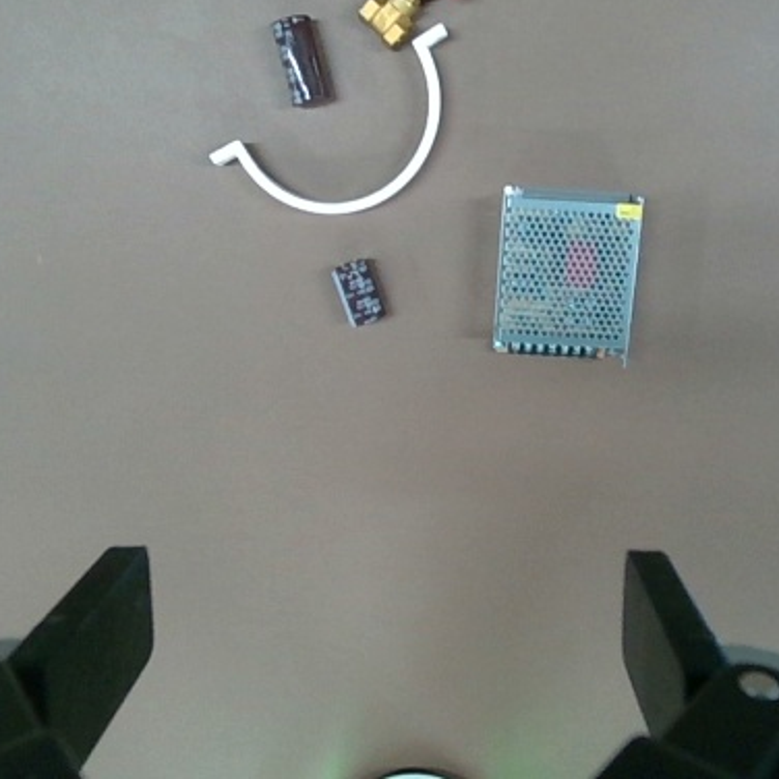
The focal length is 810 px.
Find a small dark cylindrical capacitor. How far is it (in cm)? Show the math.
Pixel: (295, 32)
Edge pixels: (292, 17), (314, 104)
Size in pixels = sqrt((314 - 292)**2 + (104 - 17)**2) = 90 px
Physical size ~ 6.2 cm
Depth = focal length * physical size / size in pixels = 810 * 6.2 / 90 = 55.8 cm
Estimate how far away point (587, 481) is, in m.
0.667
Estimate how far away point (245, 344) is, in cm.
64.9
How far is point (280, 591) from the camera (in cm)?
69.1
